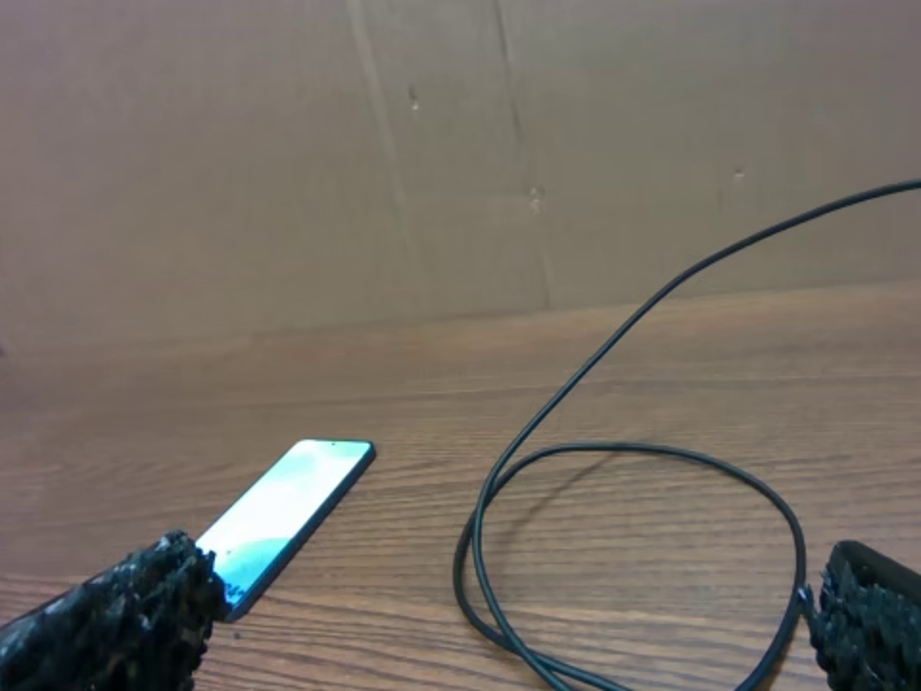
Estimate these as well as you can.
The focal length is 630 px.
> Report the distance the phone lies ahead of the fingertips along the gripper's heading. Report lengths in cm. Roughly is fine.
24 centimeters
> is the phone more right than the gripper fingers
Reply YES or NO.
NO
